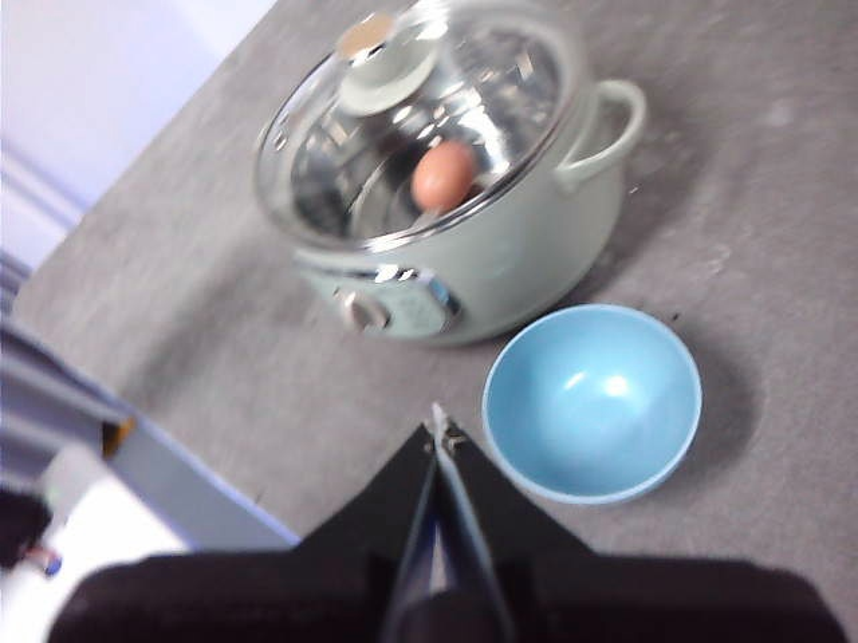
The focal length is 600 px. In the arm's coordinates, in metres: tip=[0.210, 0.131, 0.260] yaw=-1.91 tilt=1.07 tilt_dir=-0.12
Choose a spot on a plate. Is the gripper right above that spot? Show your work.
Plate: at (590, 399)
Where the gripper would land: (603, 642)
Error right in the image ~ 0.016 m (as if seen from straight overhead; perspective puts the point's pixel left of the landing spot)
Error up in the image ~ 0.132 m
Image right, in the arm's axes = (cos(yaw), sin(yaw)) = (cos(-1.91), sin(-1.91)) = (-0.333, -0.943)
Image up, in the arm's axes = (-sin(yaw), cos(yaw)) = (0.943, -0.333)
Move = error right * image right + error up * image up = 0.016 * (-0.333, -0.943) + 0.132 * (0.943, -0.333) = (0.119, -0.059) m
Goal = tip + move = (0.210, 0.131) + (0.119, -0.059) = (0.329, 0.072) m
Length of the move = sqrt(0.119**2 + (-0.059)**2) = 0.133 m
Lined up (within 0.02 m)? 0.133 >= 0.02, so no
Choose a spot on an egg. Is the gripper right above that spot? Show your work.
Egg: at (445, 177)
Where the gripper would land: (603, 642)
Error right in the image ~ -0.055 m
Error up in the image ~ 0.288 m
Image right, in the arm's axes = (cos(yaw), sin(yaw)) = (cos(-1.91), sin(-1.91)) = (-0.333, -0.943)
Image up, in the arm's axes = (-sin(yaw), cos(yaw)) = (0.943, -0.333)
Move = error right * image right + error up * image up = -0.055 * (-0.333, -0.943) + 0.288 * (0.943, -0.333) = (0.290, -0.044) m
Goal = tip + move = (0.210, 0.131) + (0.290, -0.044) = (0.500, 0.087) m
Length of the move = sqrt(0.290**2 + (-0.044)**2) = 0.293 m
Lined up (within 0.02 m)? 0.293 >= 0.02, so no
